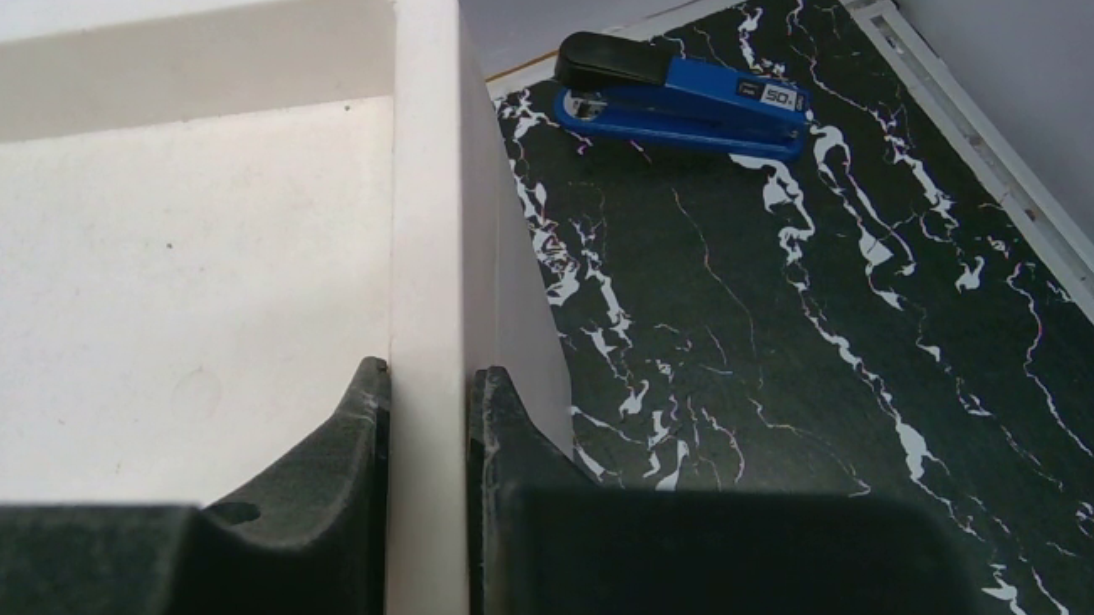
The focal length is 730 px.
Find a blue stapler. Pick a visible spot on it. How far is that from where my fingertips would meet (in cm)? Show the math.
Where the fingertips would meet: pixel (440, 381), depth ~ 14.9 cm
Blue stapler: pixel (642, 94), depth ~ 43.5 cm
Ahead = object depth - fingertip depth = 43.5 - 14.9 = 28.6 cm
Right of the fingertips ~ 10.6 cm
Down from the fingertips ~ -13.7 cm
Total distance = sqrt(ahead**2 + right**2 + down**2) = sqrt(28.6**2 + 10.6**2 + (-13.7)**2) = 33.4 cm
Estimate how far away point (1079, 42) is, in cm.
37.9
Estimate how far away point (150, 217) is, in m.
0.192
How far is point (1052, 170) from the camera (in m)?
0.419
